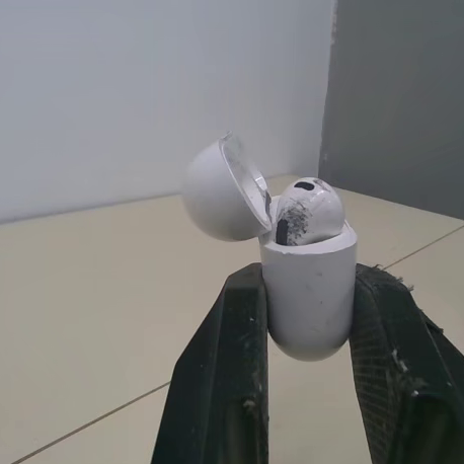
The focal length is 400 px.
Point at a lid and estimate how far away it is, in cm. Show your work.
Location: (227, 200)
Edges: (199, 154), (253, 237)
Size in the image = √((253 - 199)² + (237 - 154)²) = 99 px
Real size ≈ 1.9 cm
Depth = focal length · real size / size in the image = 400 · 1.9 / 99 = 7.7 cm
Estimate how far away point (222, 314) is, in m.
0.069
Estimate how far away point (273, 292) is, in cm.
8.1
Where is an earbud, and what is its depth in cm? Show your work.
Location: (310, 217)
Edges: (277, 211), (343, 211)
Size in the image = 343 - 277 = 66 px
Real size ≈ 1.3 cm
Depth = focal length · real size / size in the image = 400 · 1.3 / 66 = 7.9 cm
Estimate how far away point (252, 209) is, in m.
0.075
